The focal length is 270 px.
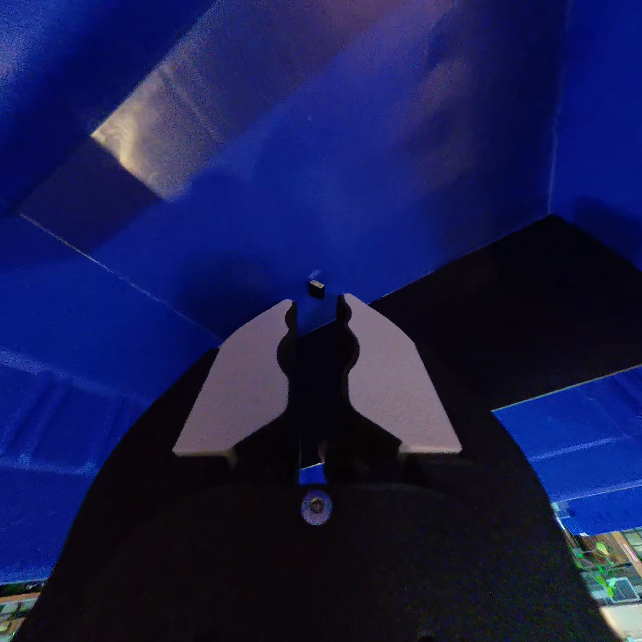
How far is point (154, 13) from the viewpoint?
2.70 inches

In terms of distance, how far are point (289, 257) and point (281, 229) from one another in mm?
15

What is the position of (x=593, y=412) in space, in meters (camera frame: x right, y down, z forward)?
(0.196, 0.066, 0.193)

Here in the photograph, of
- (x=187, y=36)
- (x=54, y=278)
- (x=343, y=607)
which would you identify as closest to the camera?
(x=343, y=607)

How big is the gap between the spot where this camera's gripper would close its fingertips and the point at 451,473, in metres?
0.100

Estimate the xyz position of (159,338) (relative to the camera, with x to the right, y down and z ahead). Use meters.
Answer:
(-0.077, 0.008, 0.128)

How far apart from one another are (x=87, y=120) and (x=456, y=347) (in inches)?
6.26

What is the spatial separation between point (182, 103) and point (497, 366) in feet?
0.492

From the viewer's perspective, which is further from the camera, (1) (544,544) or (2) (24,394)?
(2) (24,394)

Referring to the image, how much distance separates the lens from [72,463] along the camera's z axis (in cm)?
8.6

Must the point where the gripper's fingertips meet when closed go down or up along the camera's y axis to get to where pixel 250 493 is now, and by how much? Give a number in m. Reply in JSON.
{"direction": "down", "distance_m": 0.043}

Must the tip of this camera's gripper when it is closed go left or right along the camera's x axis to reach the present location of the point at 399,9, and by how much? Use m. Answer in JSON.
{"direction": "right", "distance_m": 0.023}

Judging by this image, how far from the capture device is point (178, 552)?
0.044m

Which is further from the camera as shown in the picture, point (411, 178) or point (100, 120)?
point (411, 178)

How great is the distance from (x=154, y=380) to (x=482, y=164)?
0.542ft

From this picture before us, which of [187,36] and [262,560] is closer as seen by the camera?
[262,560]

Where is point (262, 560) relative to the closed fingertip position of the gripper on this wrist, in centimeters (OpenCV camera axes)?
(-0.8, 4.8, -10.0)

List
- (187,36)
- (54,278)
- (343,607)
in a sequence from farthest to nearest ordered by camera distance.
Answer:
(54,278) → (187,36) → (343,607)

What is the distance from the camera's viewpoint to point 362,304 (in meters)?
0.118

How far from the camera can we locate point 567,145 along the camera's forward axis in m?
0.102

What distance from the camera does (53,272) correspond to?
10.0 centimetres

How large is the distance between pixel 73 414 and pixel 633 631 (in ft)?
24.835

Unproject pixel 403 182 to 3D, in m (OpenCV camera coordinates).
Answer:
(0.033, -0.057, 0.110)

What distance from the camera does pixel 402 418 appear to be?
2.75 inches

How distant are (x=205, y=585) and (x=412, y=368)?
2.70 inches

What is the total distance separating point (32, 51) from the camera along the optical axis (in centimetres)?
5.2

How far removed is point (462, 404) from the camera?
0.242ft
